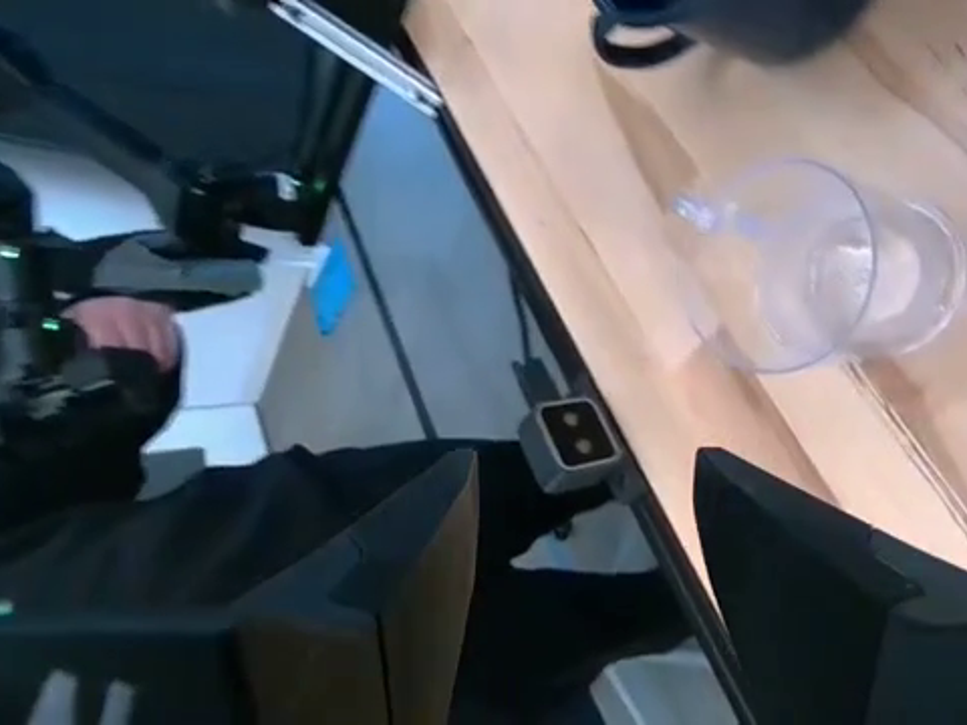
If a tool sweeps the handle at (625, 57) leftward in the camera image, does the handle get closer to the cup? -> no
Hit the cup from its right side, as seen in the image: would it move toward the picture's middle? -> yes
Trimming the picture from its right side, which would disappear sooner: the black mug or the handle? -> the black mug
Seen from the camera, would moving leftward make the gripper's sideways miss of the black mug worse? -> yes
